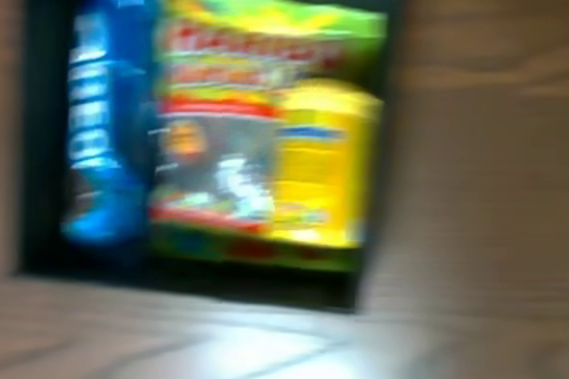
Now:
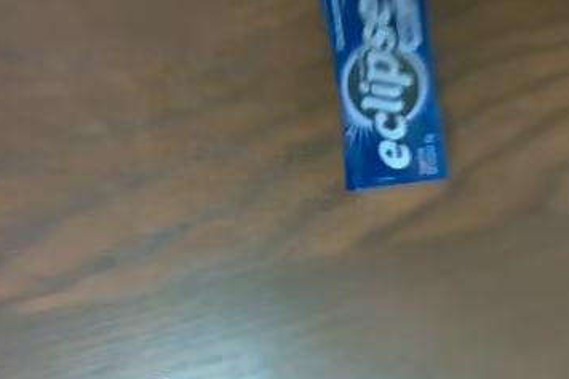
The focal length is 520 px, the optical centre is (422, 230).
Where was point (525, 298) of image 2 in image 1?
out of view
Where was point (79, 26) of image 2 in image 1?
out of view
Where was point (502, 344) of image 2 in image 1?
out of view
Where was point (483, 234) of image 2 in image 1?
out of view
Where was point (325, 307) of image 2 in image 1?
out of view
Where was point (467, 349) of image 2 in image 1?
out of view
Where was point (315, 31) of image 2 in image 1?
out of view
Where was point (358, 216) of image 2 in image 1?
out of view
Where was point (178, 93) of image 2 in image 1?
out of view
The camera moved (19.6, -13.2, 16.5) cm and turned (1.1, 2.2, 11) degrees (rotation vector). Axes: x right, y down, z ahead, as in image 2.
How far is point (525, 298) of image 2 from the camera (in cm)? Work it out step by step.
Same point in image 1: out of view, so can't triangulate
Depth by eye ~ 22.5 cm
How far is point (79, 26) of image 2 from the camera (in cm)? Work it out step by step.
Same point in image 1: out of view, so can't triangulate
Depth by eye ~ 19.4 cm
